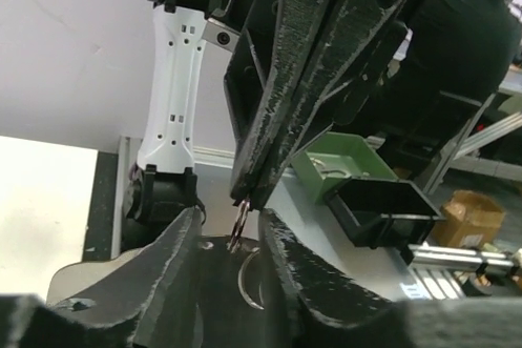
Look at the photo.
The real width of the black bin at pixel 369,202 is roughly 8 inches.
The segment joining the black bin at pixel 369,202 and the green tray at pixel 337,158 has a length of 8 inches.
Depth-wise, of the black bin at pixel 369,202 and the green tray, the nearer is the black bin.
